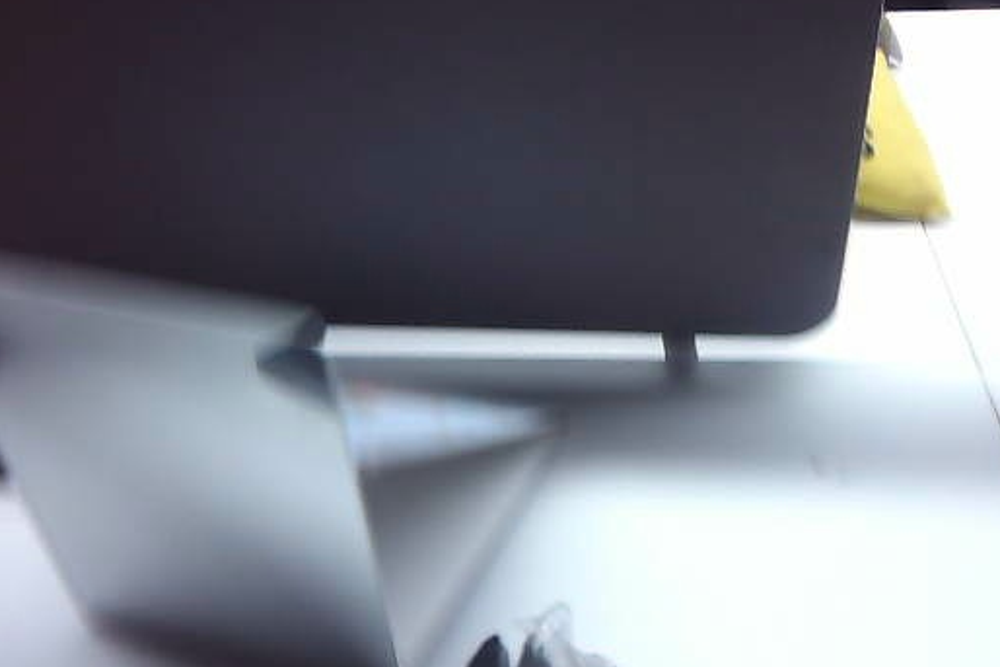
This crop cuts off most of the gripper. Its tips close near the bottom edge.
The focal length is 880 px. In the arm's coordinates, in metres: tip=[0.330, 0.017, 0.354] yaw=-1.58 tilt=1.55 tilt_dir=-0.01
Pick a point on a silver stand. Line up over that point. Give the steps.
Silver stand: pixel (199, 475)
Spot straight below the gripper: below the image
Error right in the image: about -0.170 m
Error up in the image: about 0.200 m
Image right, in the arm's axes = (cos(yaw), sin(yaw)) = (cos(-1.58), sin(-1.58)) = (-0.009, -1.000)
Image up, in the arm's axes = (-sin(yaw), cos(yaw)) = (1.000, -0.009)
Move = error right * image right + error up * image up = -0.170 * (-0.009, -1.000) + 0.200 * (1.000, -0.009) = (0.202, 0.168) m
New position = tip + move = (0.330, 0.017) + (0.202, 0.168) = (0.532, 0.185) m
Distance to move = sqrt(0.202^2 + 0.168^2) = 0.263 m
Lined up already (within 0.02 m)? 0.263 >= 0.02, so no
